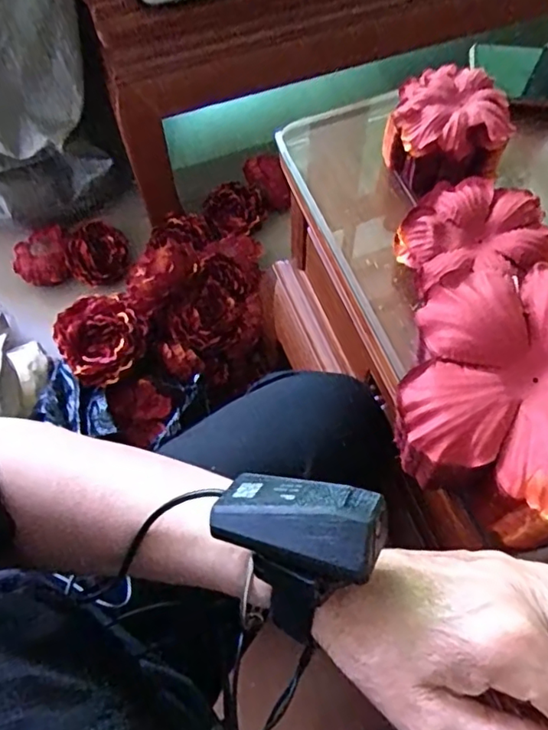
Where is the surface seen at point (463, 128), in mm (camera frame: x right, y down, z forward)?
(134, -168, 404)

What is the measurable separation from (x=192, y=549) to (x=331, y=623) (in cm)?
7.2

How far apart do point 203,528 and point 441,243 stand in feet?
0.836

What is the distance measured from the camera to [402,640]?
219 millimetres

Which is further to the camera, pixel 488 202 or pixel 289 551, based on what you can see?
pixel 488 202

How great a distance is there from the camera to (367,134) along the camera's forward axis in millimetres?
480

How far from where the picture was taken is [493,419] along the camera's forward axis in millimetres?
286

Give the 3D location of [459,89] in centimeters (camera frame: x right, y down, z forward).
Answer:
(13.7, -20.4, 42.1)

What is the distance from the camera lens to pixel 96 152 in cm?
95.8

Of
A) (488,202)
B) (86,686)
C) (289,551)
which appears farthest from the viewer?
(488,202)

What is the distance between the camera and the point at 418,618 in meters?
0.219

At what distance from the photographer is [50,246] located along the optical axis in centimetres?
102.3

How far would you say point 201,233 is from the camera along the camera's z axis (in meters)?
1.039

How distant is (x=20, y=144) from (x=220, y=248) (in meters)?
0.348

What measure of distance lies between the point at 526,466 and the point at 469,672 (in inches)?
4.12

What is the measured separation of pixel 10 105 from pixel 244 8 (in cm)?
36.0

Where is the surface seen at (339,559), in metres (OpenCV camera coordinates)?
(0.025, 0.074, 0.216)

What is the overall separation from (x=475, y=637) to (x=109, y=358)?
666mm

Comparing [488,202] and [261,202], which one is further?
[261,202]

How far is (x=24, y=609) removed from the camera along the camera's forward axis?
0.861ft

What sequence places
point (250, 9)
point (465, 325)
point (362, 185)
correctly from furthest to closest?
point (250, 9), point (362, 185), point (465, 325)

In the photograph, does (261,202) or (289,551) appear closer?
(289,551)

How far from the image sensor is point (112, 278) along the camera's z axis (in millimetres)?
1026
